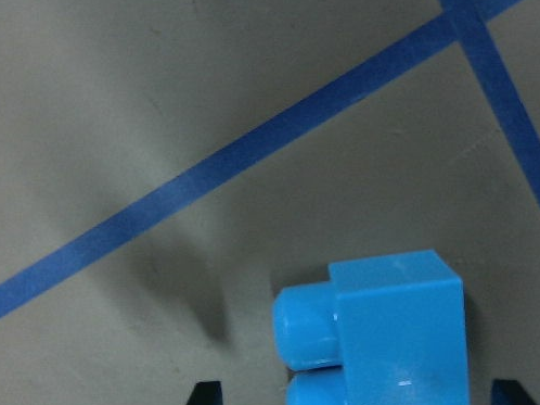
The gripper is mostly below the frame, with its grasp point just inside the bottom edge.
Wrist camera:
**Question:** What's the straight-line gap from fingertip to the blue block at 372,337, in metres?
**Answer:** 0.022 m

